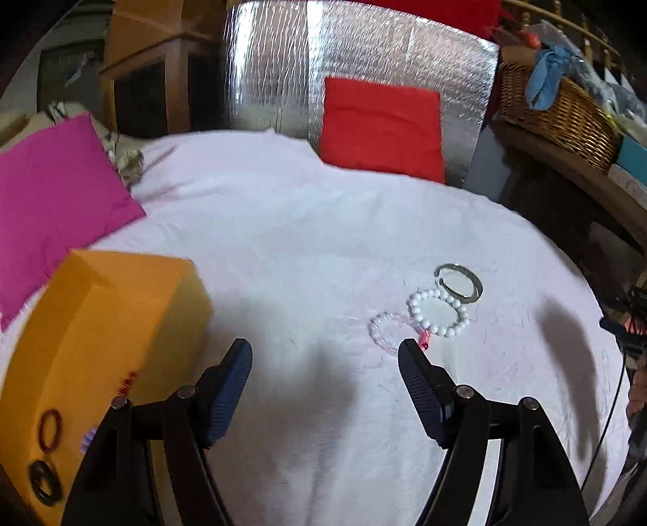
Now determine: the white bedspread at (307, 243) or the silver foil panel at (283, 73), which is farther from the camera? silver foil panel
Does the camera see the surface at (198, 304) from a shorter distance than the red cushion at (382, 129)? Yes
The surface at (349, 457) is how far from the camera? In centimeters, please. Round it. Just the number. 14
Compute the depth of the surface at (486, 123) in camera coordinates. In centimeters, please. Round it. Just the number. 67
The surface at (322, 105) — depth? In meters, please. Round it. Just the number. 0.74
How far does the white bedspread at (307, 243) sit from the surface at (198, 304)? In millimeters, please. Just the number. 163
